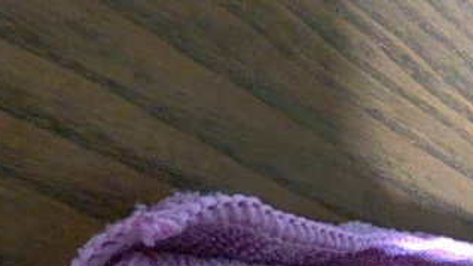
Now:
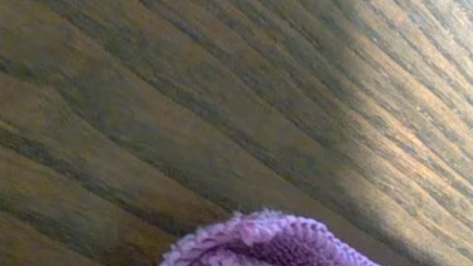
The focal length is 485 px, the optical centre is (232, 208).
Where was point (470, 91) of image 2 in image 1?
out of view
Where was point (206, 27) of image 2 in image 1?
out of view
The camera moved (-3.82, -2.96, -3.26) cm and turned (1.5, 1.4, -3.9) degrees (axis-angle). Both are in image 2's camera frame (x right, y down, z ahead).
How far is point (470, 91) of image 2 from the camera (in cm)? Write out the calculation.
Match in image 1: out of view, so can't triangulate
Estimated depth ≈ 13.8 cm
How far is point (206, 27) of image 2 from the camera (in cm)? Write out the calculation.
Match in image 1: out of view, so can't triangulate
Estimated depth ≈ 9.1 cm
